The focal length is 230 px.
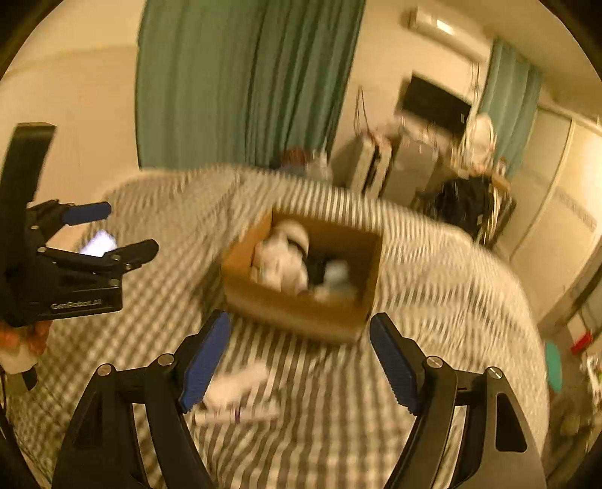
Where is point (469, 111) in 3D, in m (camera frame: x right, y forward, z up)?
(1.651, 1.505, 1.384)

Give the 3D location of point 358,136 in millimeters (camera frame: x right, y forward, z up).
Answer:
(531, 1914, 1070)

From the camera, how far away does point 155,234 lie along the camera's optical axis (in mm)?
335

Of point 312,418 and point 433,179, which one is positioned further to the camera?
point 433,179

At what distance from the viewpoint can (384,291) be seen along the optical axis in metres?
0.396

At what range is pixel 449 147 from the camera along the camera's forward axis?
179.7cm

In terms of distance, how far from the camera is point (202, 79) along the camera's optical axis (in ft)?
3.248

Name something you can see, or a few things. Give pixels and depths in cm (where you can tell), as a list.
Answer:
- lit phone [98,242]
- open cardboard box [301,308]: 27.3 cm

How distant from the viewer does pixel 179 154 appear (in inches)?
42.73

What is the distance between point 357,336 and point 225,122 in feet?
5.929

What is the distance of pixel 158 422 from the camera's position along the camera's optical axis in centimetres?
4.3

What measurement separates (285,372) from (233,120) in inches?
79.44

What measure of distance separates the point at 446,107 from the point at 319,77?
4.100ft

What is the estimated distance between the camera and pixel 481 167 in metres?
1.717

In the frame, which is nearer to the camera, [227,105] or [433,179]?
[227,105]

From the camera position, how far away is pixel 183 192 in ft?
1.673

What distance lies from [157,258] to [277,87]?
2.171 metres

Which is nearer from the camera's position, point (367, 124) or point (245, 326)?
point (245, 326)
